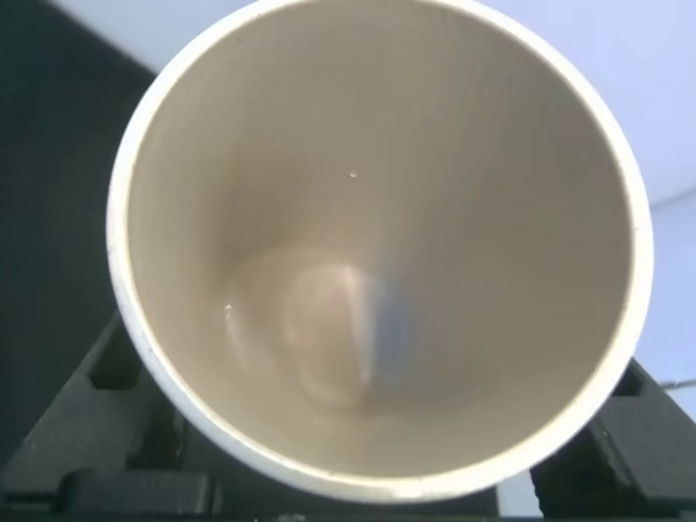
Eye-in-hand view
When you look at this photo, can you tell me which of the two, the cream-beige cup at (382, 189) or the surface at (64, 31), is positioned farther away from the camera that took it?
the surface at (64, 31)

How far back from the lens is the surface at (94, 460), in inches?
2.5 in

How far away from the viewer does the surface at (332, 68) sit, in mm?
93 mm

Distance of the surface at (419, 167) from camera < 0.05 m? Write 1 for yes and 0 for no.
0

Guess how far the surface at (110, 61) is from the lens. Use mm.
404 mm

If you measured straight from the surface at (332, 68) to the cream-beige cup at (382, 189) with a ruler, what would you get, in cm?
3.8 cm

